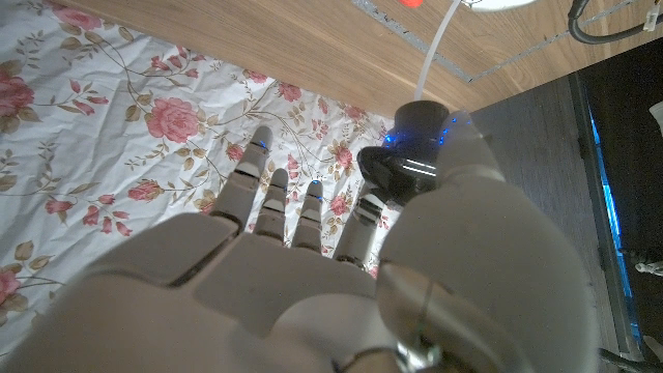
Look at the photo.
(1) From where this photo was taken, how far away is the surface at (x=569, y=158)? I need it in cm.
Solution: about 147.8 centimetres
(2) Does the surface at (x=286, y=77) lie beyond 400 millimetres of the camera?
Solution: yep
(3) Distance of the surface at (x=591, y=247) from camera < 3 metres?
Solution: yep
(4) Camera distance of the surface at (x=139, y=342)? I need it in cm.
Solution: about 4.3 centimetres
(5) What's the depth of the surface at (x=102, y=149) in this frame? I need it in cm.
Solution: about 37.1 centimetres
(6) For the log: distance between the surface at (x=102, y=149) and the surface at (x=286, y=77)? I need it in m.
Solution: about 0.378 metres
